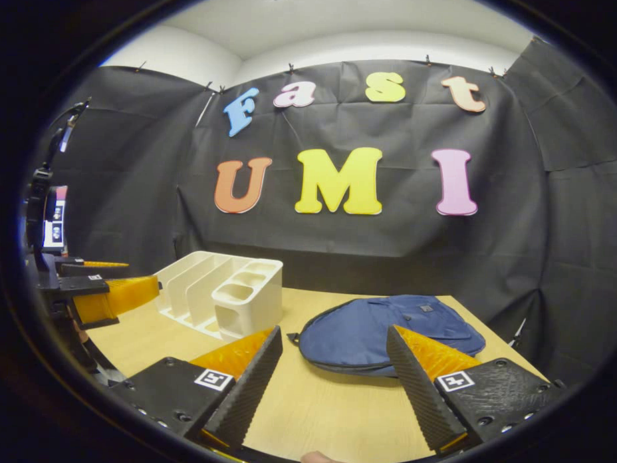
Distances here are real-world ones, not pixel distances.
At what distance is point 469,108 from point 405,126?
1.235 feet

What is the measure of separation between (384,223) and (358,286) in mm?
309

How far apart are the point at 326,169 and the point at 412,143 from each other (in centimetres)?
38.9

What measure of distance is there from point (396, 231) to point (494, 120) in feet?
2.643

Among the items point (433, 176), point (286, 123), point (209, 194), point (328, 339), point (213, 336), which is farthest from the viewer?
point (209, 194)

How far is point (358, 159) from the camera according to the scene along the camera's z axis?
798 millimetres

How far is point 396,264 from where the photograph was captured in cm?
76.2

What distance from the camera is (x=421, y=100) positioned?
70.6 cm

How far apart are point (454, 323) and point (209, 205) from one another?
3.653ft

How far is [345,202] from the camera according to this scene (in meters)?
0.818

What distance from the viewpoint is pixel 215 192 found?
98.5cm

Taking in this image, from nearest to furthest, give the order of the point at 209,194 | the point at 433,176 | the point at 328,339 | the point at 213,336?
the point at 328,339, the point at 213,336, the point at 433,176, the point at 209,194

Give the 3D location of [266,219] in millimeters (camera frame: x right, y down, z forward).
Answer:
(-181, -57, 909)

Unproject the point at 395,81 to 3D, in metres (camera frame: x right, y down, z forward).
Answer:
(0.400, -0.875, 0.741)

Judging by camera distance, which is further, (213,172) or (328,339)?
(213,172)

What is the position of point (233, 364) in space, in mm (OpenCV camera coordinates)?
(-42, 76, 83)

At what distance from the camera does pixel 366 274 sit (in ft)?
2.636

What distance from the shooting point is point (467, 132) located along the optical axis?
0.626 m

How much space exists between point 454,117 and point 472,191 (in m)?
0.416

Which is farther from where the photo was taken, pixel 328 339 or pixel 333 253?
pixel 333 253

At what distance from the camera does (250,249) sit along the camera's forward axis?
3.042ft

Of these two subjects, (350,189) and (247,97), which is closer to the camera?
(350,189)

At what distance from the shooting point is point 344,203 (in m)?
0.820
